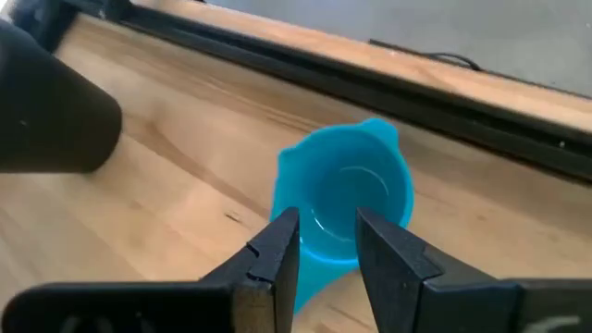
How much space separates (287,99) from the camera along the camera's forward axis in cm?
22.3

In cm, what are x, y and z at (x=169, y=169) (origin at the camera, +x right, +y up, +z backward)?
(-11.0, -0.2, -25.0)

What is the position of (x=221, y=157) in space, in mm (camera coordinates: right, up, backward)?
(-62, 8, -234)

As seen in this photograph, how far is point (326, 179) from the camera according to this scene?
17.5 cm

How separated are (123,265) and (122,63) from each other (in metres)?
0.200

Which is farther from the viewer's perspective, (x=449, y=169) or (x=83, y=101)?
(x=83, y=101)

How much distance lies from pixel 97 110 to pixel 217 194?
13.6 centimetres

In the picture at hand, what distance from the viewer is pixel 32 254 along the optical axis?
0.950ft

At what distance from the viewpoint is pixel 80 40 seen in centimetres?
34.0

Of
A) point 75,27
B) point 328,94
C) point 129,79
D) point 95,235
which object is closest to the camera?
point 328,94

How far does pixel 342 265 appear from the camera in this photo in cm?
14.5

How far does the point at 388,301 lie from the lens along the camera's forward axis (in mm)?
76

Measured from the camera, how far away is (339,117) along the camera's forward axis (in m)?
0.205

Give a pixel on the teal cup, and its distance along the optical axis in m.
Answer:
[344, 201], 0.176 m

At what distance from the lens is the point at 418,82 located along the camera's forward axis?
17.3 centimetres

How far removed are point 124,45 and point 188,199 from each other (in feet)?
0.634

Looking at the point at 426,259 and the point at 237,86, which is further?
the point at 237,86

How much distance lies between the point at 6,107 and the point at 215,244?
0.166 meters
